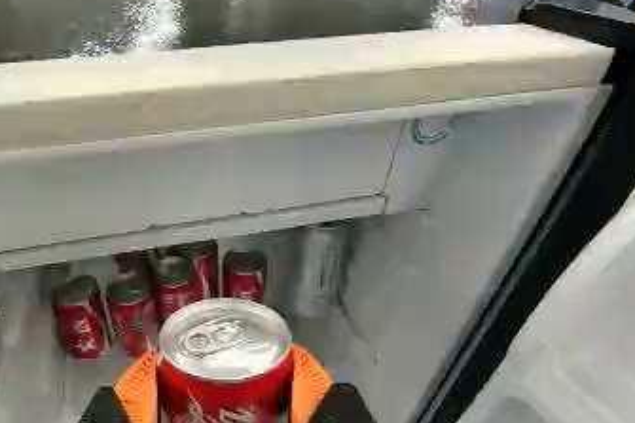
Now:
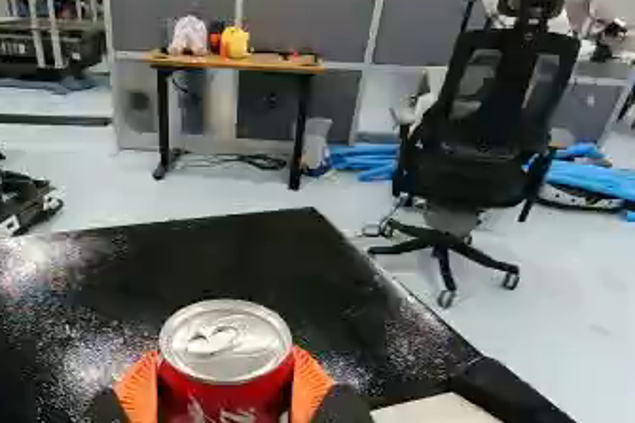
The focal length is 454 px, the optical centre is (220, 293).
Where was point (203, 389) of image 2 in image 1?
moved
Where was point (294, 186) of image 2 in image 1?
hidden
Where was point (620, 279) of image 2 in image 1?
out of view
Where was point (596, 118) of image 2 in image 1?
out of view
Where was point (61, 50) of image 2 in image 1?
out of view
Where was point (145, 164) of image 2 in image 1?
hidden
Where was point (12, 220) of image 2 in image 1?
hidden
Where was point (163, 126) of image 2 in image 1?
out of view
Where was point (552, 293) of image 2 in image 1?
out of view
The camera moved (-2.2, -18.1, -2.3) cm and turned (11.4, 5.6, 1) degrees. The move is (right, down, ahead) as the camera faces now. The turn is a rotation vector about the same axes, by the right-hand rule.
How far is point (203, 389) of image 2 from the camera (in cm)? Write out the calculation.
In image 1: it moved, so can't triangulate
Depth: about 17.1 cm
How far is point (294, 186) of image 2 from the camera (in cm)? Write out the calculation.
In image 1: hidden, so can't triangulate
Depth: about 283.7 cm
